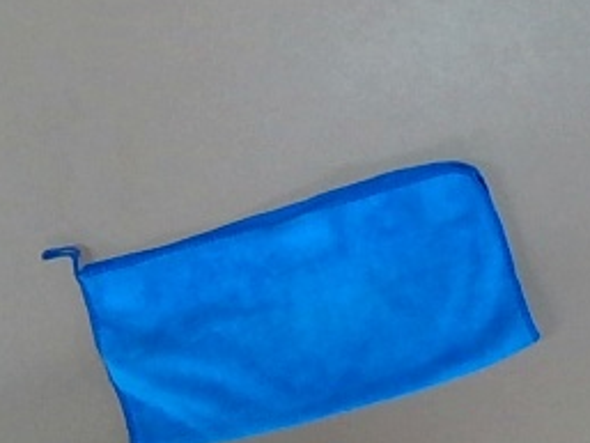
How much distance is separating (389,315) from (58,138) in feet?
0.858

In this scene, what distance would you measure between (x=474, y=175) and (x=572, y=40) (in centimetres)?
11.2

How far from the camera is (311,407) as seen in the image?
63.1cm

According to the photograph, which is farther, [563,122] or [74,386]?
[74,386]

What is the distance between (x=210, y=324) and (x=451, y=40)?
259 millimetres

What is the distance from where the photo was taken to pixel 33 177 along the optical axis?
2.106 ft

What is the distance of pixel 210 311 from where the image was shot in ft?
2.078

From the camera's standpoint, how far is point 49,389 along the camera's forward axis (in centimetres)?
65.3

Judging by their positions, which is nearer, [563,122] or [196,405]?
[563,122]

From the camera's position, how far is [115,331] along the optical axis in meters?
0.641

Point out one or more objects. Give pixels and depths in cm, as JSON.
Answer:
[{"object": "cloth", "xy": [299, 304], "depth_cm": 62.6}]

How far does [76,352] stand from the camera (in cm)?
64.9

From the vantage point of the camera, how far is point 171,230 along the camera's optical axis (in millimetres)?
635

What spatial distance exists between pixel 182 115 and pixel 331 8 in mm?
126

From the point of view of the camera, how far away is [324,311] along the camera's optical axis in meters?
0.625

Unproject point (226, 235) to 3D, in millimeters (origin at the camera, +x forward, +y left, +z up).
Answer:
(629, 47, -10)

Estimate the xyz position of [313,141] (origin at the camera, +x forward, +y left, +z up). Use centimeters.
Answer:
(61.9, -1.4, 5.5)
